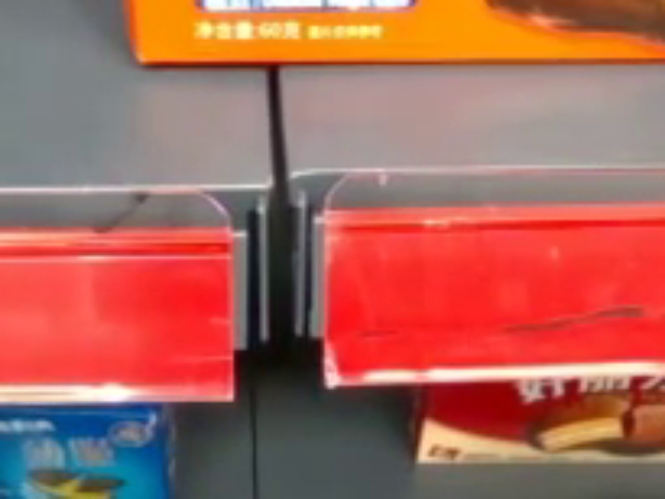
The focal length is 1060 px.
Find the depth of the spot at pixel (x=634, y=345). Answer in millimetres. 246 mm
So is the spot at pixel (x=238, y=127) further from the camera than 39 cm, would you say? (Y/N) N
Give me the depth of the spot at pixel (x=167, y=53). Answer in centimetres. 25.0 cm
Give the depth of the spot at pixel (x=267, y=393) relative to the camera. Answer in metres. 0.649 m
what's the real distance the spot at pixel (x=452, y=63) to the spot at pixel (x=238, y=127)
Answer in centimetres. 5.5 cm
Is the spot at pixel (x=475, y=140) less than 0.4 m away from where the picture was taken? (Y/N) Y
